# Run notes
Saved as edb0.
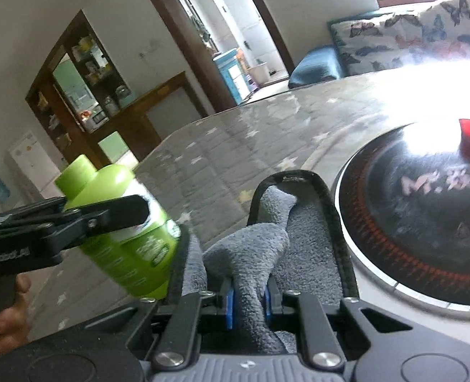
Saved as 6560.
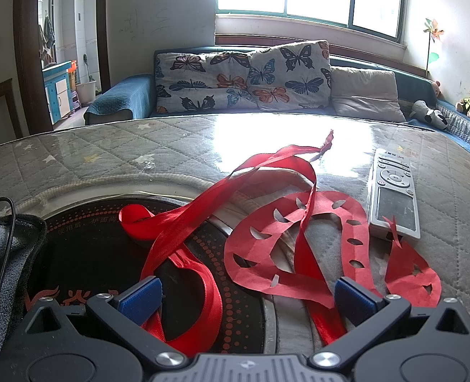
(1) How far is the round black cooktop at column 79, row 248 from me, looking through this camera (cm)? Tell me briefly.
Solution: It's 16.9 cm away.
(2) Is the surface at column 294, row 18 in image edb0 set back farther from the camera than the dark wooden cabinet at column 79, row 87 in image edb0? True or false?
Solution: false
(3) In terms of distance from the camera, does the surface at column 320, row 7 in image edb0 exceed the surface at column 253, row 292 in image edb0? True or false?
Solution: true
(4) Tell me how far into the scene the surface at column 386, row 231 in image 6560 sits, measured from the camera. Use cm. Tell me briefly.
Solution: Looks like 17.5 cm.
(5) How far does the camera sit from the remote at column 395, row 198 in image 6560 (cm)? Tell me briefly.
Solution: 20.6 cm from the camera.
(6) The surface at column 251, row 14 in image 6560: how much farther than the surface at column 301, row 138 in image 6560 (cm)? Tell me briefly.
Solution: Roughly 98.5 cm farther from the camera.
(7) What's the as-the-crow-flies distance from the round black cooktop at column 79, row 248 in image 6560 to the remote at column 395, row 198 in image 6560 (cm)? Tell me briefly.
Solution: Roughly 31.1 cm in a straight line.
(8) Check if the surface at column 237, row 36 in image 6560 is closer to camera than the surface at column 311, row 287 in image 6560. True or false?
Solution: false
